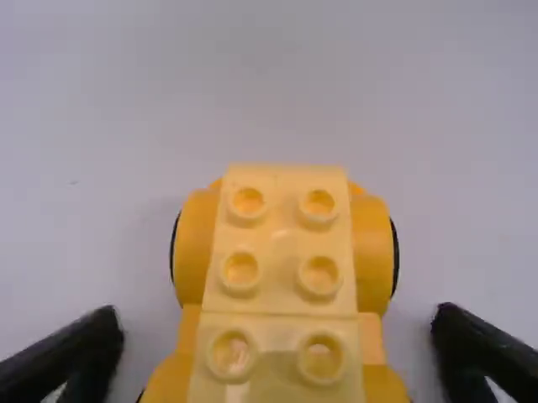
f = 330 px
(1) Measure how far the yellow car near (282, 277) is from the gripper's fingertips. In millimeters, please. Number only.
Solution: 30
